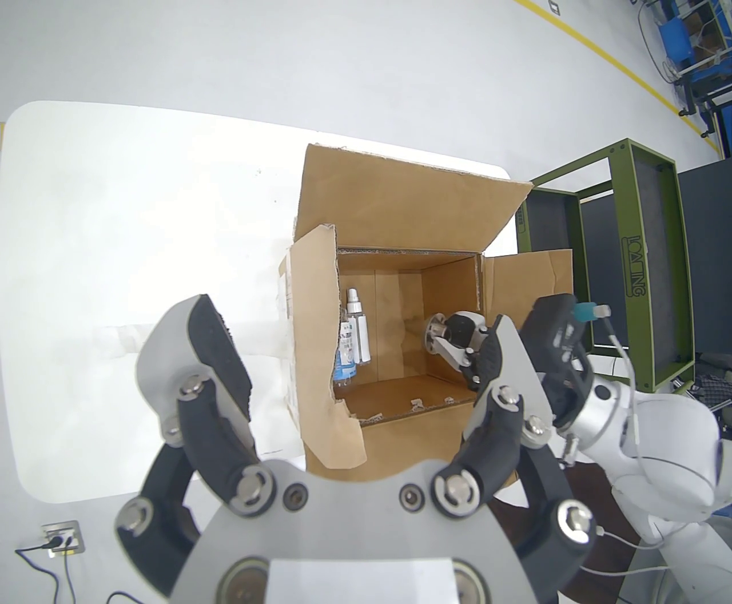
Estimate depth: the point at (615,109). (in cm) 215.4 centimeters
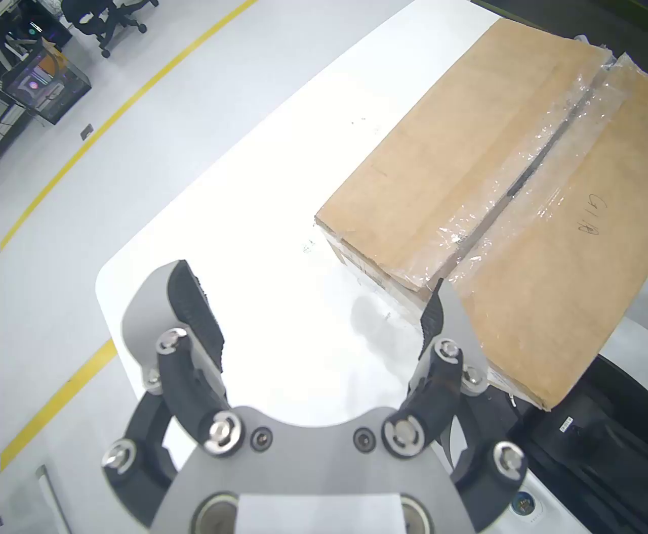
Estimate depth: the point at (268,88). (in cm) 127.4 centimeters
